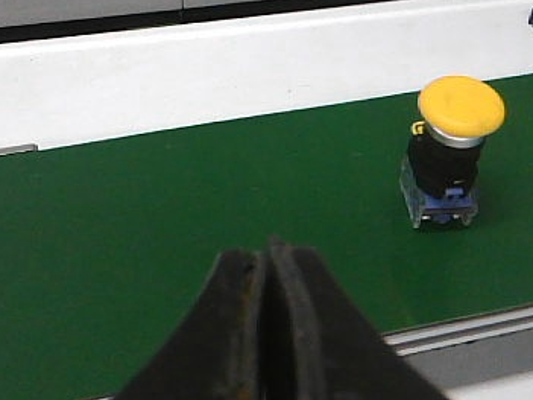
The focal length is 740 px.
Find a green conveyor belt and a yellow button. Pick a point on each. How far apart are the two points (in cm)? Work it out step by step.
Green conveyor belt: at (40, 271), depth ≈ 35.5 cm
Yellow button: at (459, 104), depth ≈ 32.4 cm
Difference across the image ≈ 20.7 cm
Depth difference = 35.5 - 32.4 = 3.1 cm
Straight-line distance = sqrt(difference across the image^2 + depth difference^2) = sqrt(20.7^2 + 3.1^2) = 20.9 cm
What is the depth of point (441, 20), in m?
0.610
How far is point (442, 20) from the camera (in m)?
0.610
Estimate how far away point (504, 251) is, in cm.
36.6
